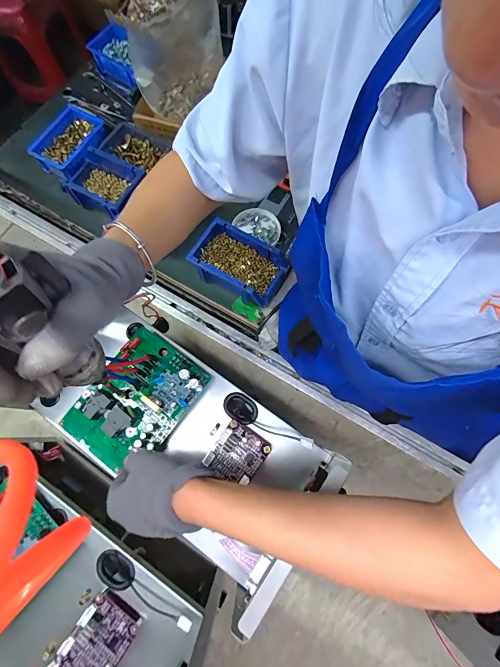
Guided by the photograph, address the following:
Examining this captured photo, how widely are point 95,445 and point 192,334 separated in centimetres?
27.9

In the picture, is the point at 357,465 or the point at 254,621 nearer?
the point at 254,621

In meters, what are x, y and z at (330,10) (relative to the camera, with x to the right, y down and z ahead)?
(0.047, -0.189, 0.196)

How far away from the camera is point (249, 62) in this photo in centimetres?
23.7

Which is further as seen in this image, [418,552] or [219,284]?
[219,284]

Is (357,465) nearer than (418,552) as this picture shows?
No

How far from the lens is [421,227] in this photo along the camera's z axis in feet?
0.68

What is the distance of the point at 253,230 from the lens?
688 mm

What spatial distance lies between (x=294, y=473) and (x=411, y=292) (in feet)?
1.00

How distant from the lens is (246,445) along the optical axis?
40.3 centimetres

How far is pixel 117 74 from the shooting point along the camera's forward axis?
807 mm

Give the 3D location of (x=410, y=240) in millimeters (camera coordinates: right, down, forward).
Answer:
(103, -60, 214)

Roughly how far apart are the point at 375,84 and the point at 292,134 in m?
0.09

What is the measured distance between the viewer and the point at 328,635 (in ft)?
1.68

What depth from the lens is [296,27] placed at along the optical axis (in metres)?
0.21

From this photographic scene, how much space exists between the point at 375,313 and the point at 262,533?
20.0 cm

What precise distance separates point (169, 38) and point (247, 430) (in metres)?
0.77

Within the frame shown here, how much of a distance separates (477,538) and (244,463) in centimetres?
24.6

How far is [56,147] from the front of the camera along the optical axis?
0.72 m

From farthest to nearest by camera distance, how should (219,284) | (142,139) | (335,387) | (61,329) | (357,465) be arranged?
(142,139) → (219,284) → (357,465) → (335,387) → (61,329)

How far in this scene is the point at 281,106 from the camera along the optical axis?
0.818 feet

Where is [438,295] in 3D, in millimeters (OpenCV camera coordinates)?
(126, -25, 224)

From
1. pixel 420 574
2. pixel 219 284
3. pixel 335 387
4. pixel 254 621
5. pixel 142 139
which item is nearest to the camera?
pixel 420 574
